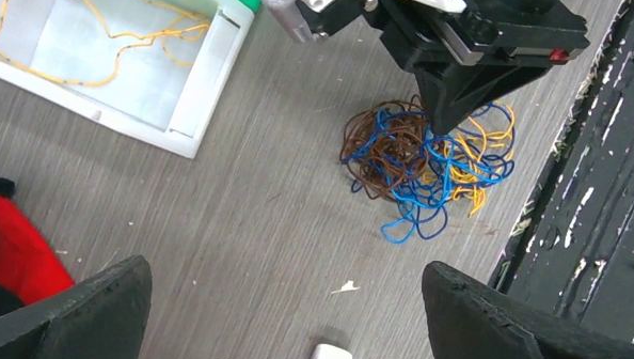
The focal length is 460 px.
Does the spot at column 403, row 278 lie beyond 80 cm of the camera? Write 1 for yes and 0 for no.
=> 0
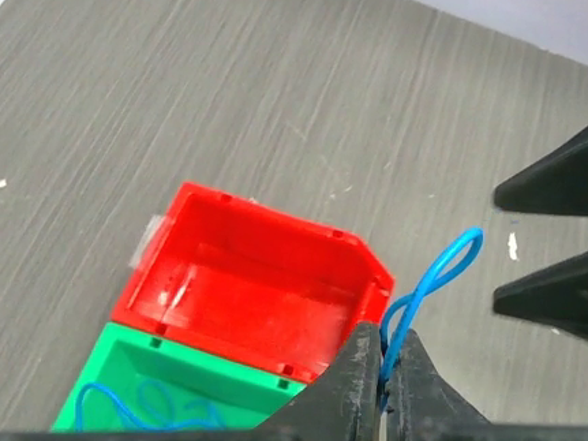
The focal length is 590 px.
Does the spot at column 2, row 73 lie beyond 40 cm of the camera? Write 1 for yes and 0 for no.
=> 1
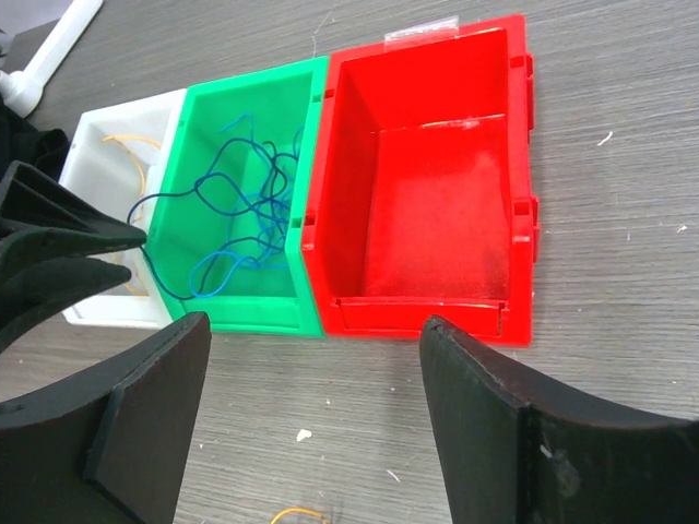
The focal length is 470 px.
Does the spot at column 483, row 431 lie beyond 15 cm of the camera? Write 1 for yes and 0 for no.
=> 0
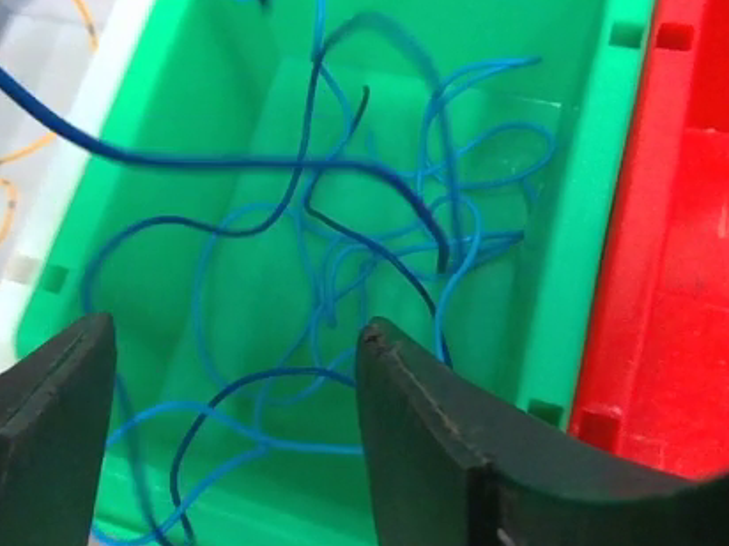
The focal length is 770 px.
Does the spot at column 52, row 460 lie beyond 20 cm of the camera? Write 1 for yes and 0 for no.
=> 0
